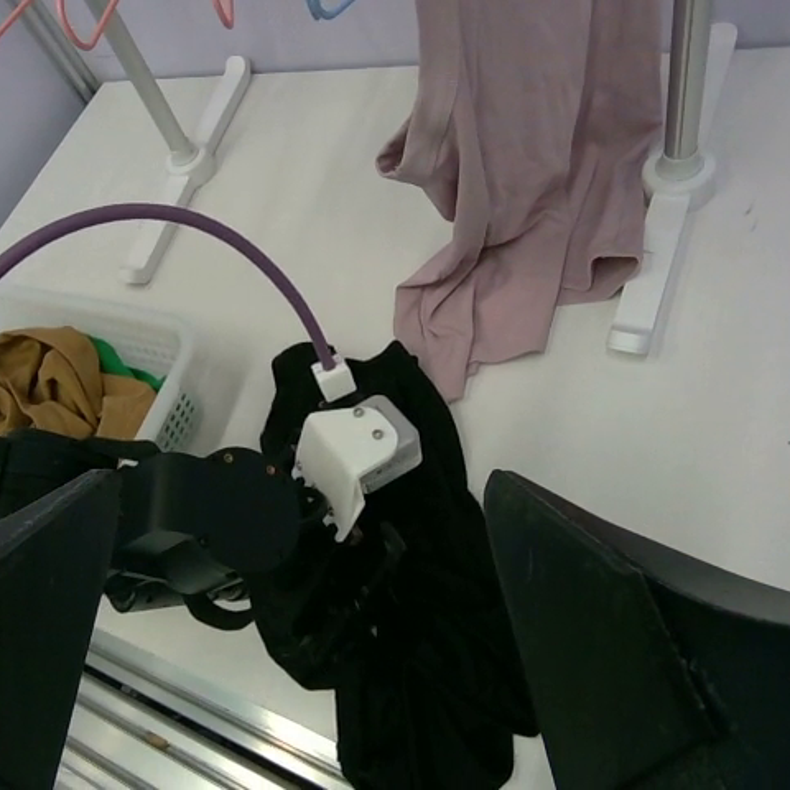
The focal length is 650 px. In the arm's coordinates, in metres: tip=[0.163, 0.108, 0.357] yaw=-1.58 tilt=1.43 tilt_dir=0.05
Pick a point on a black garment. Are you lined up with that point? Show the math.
Black garment: pixel (430, 690)
Spot straight below the gripper: (482, 684)
Error right in the picture ~ -0.034 m
Error up in the picture ~ -0.001 m
Picture right, in the arm's axes = (cos(yaw), sin(yaw)) = (cos(-1.58), sin(-1.58)) = (-0.009, -1.000)
Picture up, in the arm's axes = (-sin(yaw), cos(yaw)) = (1.000, -0.009)
Move = error right * picture right + error up * picture up = -0.034 * (-0.009, -1.000) + (-0.001) * (1.000, -0.009) = (-0.001, 0.034) m
Goal = tip + move = (0.163, 0.108) + (-0.001, 0.034) = (0.162, 0.142) m
Length of the move = sqrt((-0.001)**2 + 0.034**2) = 0.034 m
Lined up (within 0.02 m)? 0.034 >= 0.02, so no
